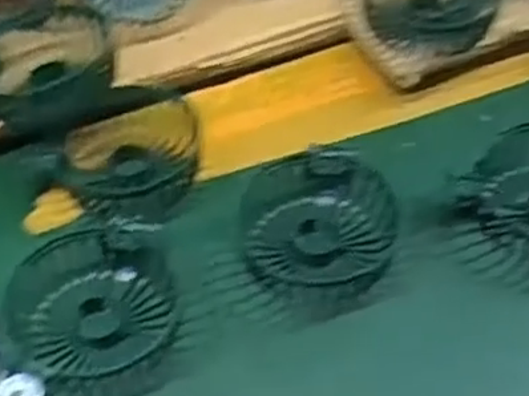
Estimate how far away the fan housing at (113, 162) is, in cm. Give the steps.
Edges: (27, 226), (194, 110)
True span ≈ 12.3 cm
Apparent span = √((194 - 27)² + (226 - 110)²) = 203 px
Focal length ≈ 820 px
Distance = focal length × true span / apparent span = 820 × 12.3 / 203 = 49.7 cm
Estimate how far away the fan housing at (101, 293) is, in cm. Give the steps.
Edges: (3, 303), (177, 303)
True span ≈ 9.1 cm
Apparent span = 177 - 3 = 174 px
Distance = focal length × true span / apparent span = 820 × 9.1 / 174 = 42.9 cm
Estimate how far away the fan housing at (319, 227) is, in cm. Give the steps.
Edges: (239, 218), (399, 218)
True span ≈ 8.8 cm
Apparent span = 399 - 239 = 160 px
Distance = focal length × true span / apparent span = 820 × 8.8 / 160 = 45.1 cm
